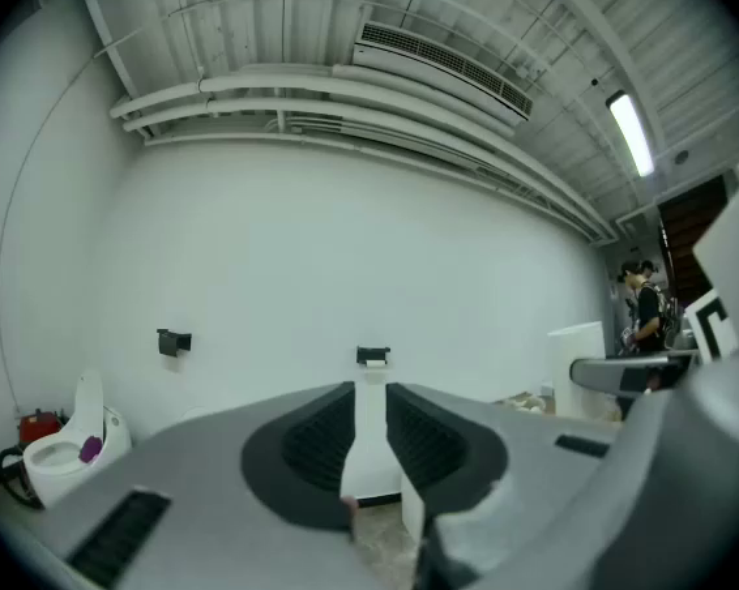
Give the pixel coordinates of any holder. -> <372, 358>
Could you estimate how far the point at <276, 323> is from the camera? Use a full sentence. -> In this image, the depth of the point at <276, 323> is roughly 1.05 metres.
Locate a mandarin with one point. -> No mandarin in view, so I can't say.
